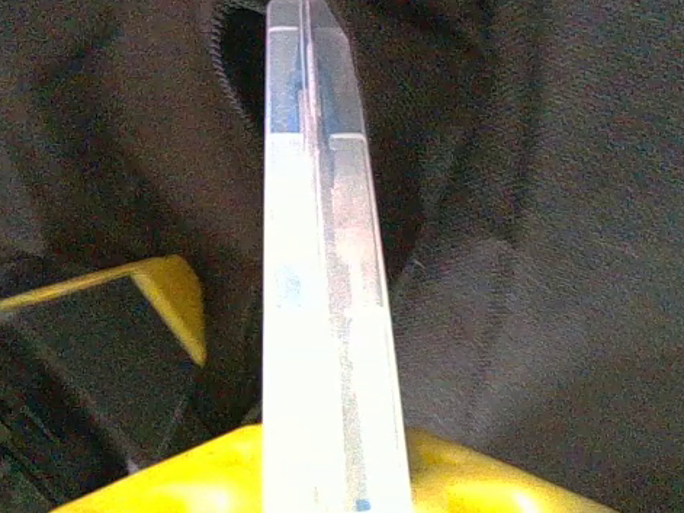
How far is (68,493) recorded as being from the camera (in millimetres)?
145

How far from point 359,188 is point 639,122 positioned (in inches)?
3.62

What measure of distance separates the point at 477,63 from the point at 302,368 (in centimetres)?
11.0

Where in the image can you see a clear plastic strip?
(314, 195)

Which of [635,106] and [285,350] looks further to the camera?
[635,106]

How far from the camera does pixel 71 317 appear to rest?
15.3 cm

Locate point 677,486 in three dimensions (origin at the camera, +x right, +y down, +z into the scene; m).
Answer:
(0.096, 0.065, 0.163)

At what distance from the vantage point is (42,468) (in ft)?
0.458

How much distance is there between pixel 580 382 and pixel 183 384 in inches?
4.68

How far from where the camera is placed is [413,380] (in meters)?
0.194

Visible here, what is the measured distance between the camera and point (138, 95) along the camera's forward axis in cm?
20.3

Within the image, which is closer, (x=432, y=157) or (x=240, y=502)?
(x=240, y=502)

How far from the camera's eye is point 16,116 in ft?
0.722

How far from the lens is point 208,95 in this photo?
0.605 feet

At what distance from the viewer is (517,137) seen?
15.8 cm

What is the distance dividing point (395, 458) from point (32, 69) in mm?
216

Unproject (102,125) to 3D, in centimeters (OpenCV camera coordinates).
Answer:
(-9.2, -5.0, 21.6)
